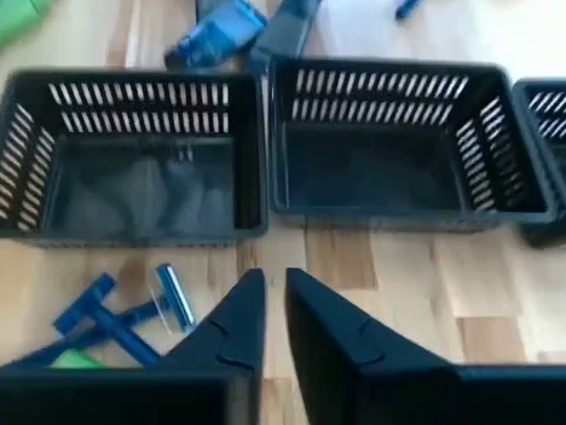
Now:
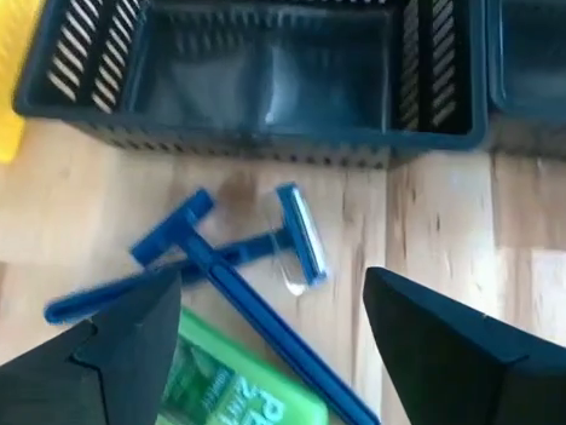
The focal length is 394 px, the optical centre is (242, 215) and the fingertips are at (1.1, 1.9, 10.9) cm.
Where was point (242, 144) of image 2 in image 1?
[132, 242]
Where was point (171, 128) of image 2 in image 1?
[80, 237]
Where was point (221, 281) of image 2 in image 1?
[122, 338]
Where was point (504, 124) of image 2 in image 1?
[287, 217]
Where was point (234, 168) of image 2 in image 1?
[129, 255]
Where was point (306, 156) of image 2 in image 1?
[177, 245]
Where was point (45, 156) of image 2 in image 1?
out of view
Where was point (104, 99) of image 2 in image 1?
[30, 215]
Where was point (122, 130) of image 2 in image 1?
[45, 240]
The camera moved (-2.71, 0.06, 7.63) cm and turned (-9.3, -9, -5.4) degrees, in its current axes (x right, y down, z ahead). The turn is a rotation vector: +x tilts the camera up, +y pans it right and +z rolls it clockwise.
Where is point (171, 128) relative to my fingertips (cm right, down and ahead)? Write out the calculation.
In image 1: (80, 237)
Lens distortion: small
Without the rotation = (80, 237) rotated by (9.3, 9, 5.4) degrees = (149, 161)
Disparity in y = 161 − 128 = 33 px
Pixels from centre = 161 − 215 = -54 px
Depth = (focal length × move down − pixels from centre × move ahead) ÷ disparity = (394 × 0.06 − (-54) × 7.63) ÷ 33 = (23.64 − (-412.02)) ÷ 33 = 435.66 ÷ 33 = 13.2 cm
Right of the camera = (x − centre x) × depth ÷ focal length = (171 − 242) × 13.2 ÷ 394 = -2.4 cm
Down from the camera = (y − centre y) × depth ÷ focal length = (128 − 215) × 13.2 ÷ 394 = -2.9 cm
Offset = (right, down, depth) − fingertips = (-2.4, -2.9, 13.2) − (1.1, 1.9, 10.9) = (-3.5, -4.8, 2.3) cm
Between the fingers? no
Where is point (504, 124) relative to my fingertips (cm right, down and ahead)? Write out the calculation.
In image 1: (287, 217)
Lens distortion: small
Without the rotation = (287, 217) rotated by (9.3, 9, 5.4) degrees = (355, 159)
Disparity in x = 355 − 504 = -149 px
Pixels from centre = 355 − 242 = 113 px
Depth = (focal length × move right − pixels from centre × move ahead) ÷ disparity = (394 × (-2.71) − 113 × 7.63) ÷ (-149) = (-1067.74 − 862.19) ÷ (-149) = -1929.93 ÷ (-149) = 13.0 cm
Right of the camera = (x − centre x) × depth ÷ focal length = (504 − 242) × 13.0 ÷ 394 = 8.6 cm
Down from the camera = (y − centre y) × depth ÷ focal length = (124 − 215) × 13.0 ÷ 394 = -3.0 cm
Offset = (right, down, depth) − fingertips = (8.6, -3.0, 13.0) − (1.1, 1.9, 10.9) = (7.5, -4.9, 2.1) cm
Between the fingers? no
